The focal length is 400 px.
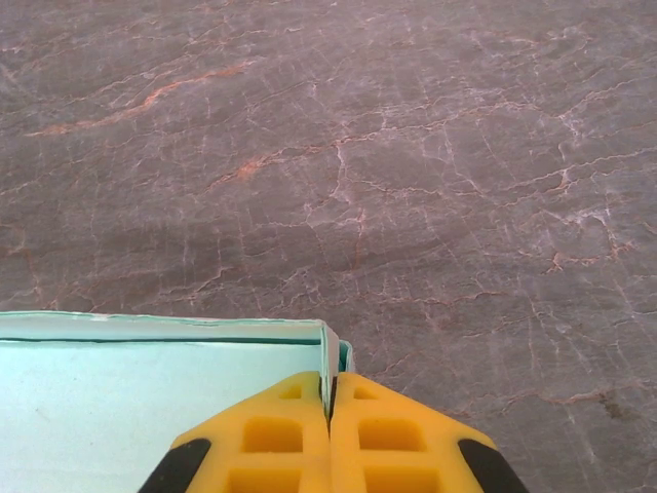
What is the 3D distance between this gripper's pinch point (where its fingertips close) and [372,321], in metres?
0.120

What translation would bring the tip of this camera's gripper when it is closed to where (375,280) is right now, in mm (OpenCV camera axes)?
(23, -14, 128)

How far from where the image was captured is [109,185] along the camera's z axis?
0.274m

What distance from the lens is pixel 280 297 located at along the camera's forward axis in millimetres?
223

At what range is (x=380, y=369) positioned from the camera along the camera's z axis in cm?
20.0

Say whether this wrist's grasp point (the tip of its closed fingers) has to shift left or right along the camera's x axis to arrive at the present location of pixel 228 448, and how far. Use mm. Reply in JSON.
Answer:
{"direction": "left", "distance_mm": 16}

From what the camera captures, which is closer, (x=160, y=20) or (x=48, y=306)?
(x=48, y=306)

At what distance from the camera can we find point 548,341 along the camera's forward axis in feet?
0.646

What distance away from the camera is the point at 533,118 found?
259mm

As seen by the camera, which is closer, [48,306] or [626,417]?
[626,417]

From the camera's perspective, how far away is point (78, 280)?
242mm

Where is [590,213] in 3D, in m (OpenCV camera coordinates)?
(0.146, -0.017, 0.225)

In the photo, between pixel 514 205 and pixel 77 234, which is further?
pixel 77 234

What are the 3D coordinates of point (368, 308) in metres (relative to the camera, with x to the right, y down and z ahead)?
(0.019, 0.035, 0.215)

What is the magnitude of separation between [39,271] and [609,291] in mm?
328

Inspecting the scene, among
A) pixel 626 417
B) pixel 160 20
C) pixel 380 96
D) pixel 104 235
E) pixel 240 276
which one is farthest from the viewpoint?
pixel 160 20

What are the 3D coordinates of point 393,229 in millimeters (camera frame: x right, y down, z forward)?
(36, -8, 234)

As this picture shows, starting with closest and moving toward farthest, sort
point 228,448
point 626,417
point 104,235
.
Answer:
point 228,448 → point 626,417 → point 104,235

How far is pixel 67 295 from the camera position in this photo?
23.9 cm

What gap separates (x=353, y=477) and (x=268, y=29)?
1.152 ft

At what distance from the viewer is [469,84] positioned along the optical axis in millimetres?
278

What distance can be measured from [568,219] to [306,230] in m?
0.150

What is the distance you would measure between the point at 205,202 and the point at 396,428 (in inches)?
8.56

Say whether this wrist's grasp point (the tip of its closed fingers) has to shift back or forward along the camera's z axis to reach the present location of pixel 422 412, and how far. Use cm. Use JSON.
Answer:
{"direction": "back", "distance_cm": 2.2}

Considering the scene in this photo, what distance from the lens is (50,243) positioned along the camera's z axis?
257 mm

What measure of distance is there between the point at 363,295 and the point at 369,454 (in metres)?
0.157

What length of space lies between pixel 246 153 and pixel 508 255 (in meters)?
0.177
